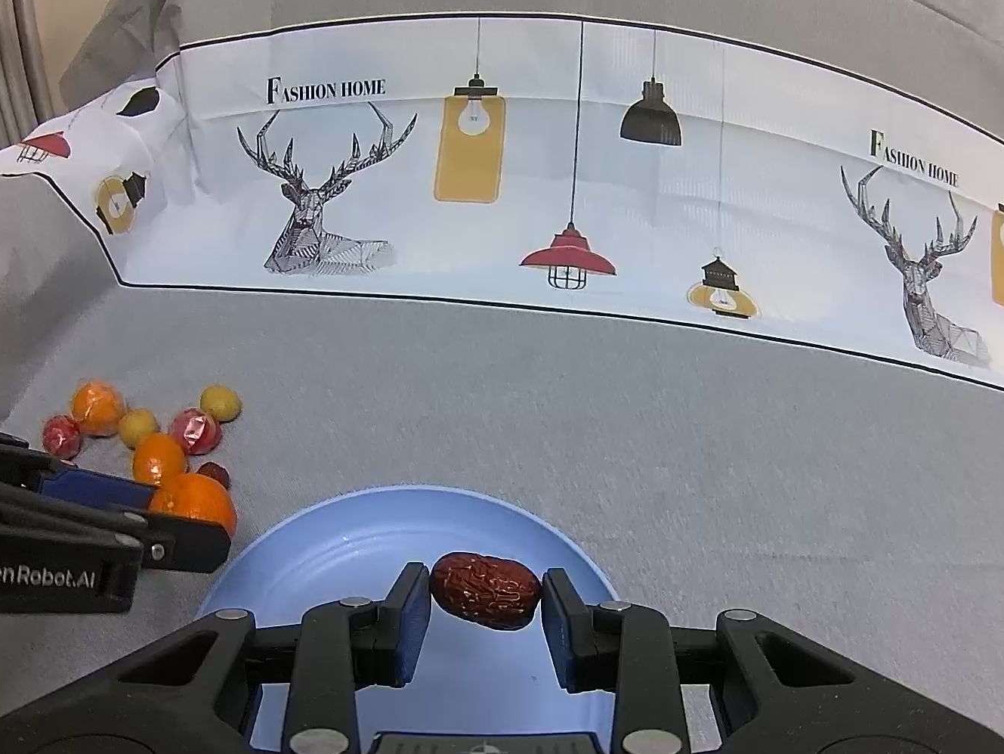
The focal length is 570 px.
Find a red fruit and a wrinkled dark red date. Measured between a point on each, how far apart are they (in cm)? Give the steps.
Red fruit: at (196, 429), depth ≈ 32.0 cm
Wrinkled dark red date: at (498, 594), depth ≈ 13.6 cm
Offset across the image ≈ 19.1 cm
Depth offset = 32.0 - 13.6 = 18.4 cm
Distance = √(offset across the image² + depth offset²) = √(19.1² + 18.4²) = 26.5 cm
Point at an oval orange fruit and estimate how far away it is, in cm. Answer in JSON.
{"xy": [191, 494], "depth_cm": 19.1}
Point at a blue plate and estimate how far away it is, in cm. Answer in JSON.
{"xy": [481, 682], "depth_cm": 23.6}
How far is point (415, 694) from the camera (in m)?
0.232
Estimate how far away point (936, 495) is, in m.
0.304
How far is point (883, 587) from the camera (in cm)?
26.0
